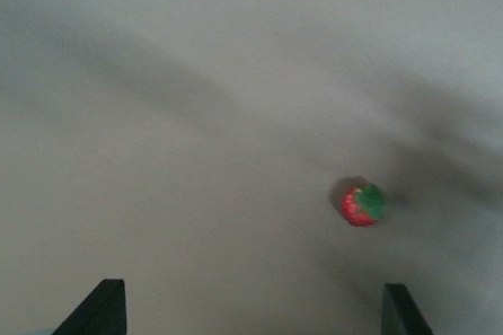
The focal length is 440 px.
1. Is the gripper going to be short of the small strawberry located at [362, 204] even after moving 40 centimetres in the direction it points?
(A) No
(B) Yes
(A)
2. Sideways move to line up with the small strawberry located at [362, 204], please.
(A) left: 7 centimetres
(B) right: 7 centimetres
(B)
